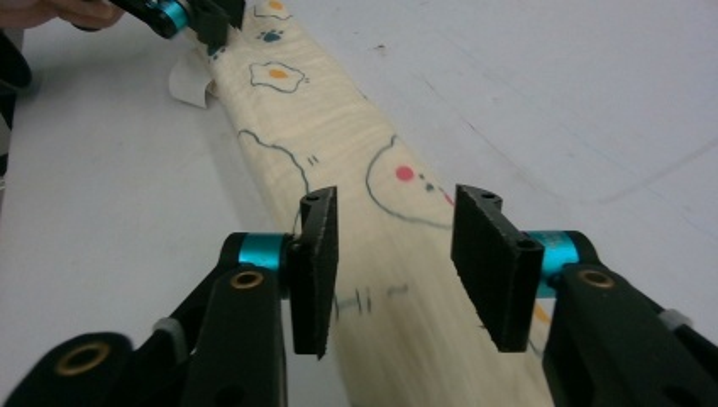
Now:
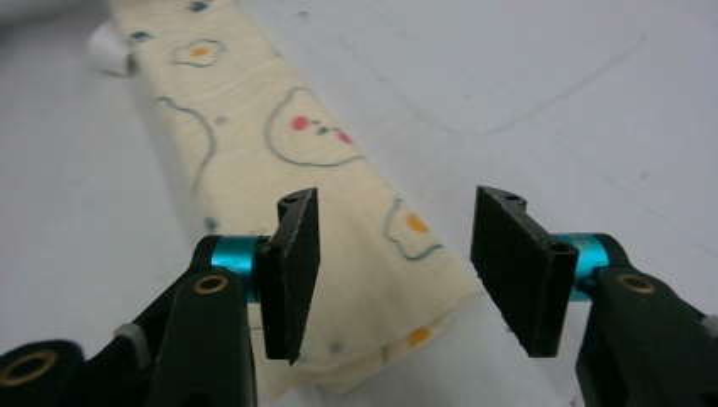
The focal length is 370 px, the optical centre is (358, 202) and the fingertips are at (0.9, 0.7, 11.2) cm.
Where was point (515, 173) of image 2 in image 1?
[634, 251]
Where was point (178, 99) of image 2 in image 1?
[264, 133]
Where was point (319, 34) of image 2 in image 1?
[400, 72]
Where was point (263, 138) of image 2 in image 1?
[364, 185]
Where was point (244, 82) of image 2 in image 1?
[334, 120]
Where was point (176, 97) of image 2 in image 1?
[262, 131]
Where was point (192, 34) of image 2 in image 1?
[268, 58]
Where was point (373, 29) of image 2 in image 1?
[458, 69]
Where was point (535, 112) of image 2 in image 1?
[654, 179]
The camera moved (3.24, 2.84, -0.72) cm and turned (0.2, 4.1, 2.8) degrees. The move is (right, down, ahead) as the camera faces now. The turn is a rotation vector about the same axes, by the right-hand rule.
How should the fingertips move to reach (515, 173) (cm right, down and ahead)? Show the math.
In image 1: (634, 251)
Lens distortion: small
Without the rotation = (634, 251) rotated by (-0.2, -4.1, -2.8) degrees = (597, 238)
Shift in x = 597 - 515 = 82 px
Pixels from centre = 597 - 358 = 239 px
Depth = (focal length * move right - pixels from centre * move ahead) / shift = (370 * 3.24 - 239 * (-0.72)) / 82 = (1198.8 - (-172.08)) / 82 = 1370.88 / 82 = 16.7 cm
Right of the camera = (x - centre x) * depth / focal length = (515 - 358) * 16.7 / 370 = 7.1 cm
Down from the camera = (y - centre y) * depth / focal length = (173 - 202) * 16.7 / 370 = -1.3 cm
From the fingertips = (right, down, depth) - fingertips = (7.1, -1.3, 16.7) - (0.9, 0.7, 11.2) = (6.2, -2.0, 5.5) cm
If I closed now, would that point be between the fingertips? no
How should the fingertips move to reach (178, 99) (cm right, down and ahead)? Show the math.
In image 1: (264, 133)
Lens distortion: small
Without the rotation = (264, 133) rotated by (-0.2, -4.1, -2.8) degrees = (232, 138)
Shift in x = 232 - 178 = 54 px
Pixels from centre = 232 - 358 = -126 px
Depth = (focal length * move right - pixels from centre * move ahead) / shift = (370 * 3.24 - (-126) * (-0.72)) / 54 = (1198.8 - 90.72) / 54 = 1108.08 / 54 = 20.5 cm
Right of the camera = (x - centre x) * depth / focal length = (178 - 358) * 20.5 / 370 = -10.0 cm
Down from the camera = (y - centre y) * depth / focal length = (99 - 202) * 20.5 / 370 = -5.7 cm
From the fingertips = (right, down, depth) - fingertips = (-10.0, -5.7, 20.5) - (0.9, 0.7, 11.2) = (-10.9, -6.4, 9.3) cm
If I closed now, would that point be between the fingertips? no
